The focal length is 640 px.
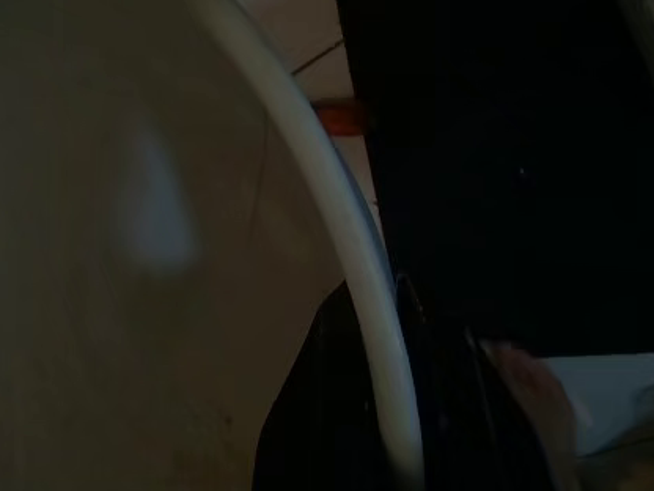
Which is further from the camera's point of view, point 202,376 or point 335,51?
point 335,51

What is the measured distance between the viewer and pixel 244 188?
103mm

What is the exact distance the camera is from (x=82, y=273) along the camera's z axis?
138mm

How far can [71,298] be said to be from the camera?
14.2cm

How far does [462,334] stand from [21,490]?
0.406ft

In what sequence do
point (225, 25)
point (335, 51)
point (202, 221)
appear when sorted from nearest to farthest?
point (225, 25)
point (202, 221)
point (335, 51)

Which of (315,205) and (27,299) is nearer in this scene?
(315,205)

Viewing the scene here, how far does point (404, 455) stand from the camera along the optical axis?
69mm

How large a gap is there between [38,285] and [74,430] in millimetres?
34

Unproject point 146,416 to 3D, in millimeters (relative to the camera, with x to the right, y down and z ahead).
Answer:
(-38, 36, 137)

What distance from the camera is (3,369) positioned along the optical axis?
153 millimetres

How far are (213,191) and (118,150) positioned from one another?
0.077 ft

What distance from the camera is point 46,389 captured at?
0.150m

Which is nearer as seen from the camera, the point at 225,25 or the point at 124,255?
the point at 225,25

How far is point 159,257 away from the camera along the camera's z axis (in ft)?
0.410

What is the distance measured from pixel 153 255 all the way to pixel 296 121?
6.7cm

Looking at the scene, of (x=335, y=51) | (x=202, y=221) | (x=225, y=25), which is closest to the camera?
(x=225, y=25)

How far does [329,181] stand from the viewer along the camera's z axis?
69mm

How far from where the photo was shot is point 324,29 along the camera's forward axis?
0.518 meters

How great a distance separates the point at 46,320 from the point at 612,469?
0.775 metres

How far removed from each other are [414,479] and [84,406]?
0.330 ft

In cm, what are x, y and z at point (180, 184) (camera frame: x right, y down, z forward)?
(-2.6, -1.1, 11.5)

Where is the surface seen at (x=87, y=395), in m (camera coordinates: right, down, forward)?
(-0.053, 0.033, 0.145)
